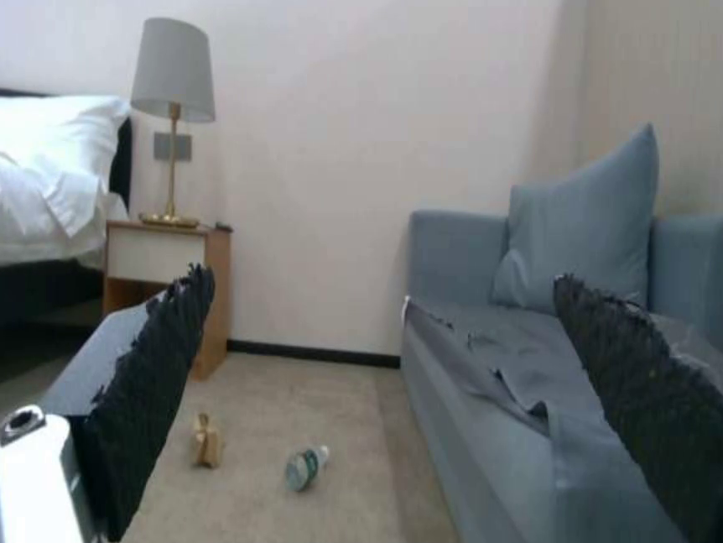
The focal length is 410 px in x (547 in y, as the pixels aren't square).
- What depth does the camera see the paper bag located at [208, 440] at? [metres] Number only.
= 1.03
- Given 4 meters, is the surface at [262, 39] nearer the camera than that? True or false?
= true
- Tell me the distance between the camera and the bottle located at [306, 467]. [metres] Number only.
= 0.98
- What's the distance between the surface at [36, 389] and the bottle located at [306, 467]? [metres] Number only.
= 1.03
